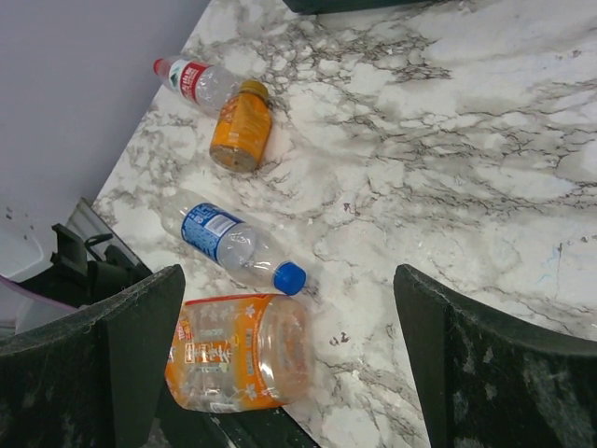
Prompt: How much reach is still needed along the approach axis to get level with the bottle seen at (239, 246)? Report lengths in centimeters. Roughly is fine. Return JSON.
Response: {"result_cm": 15}

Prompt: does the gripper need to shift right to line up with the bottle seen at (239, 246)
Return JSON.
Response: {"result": false}

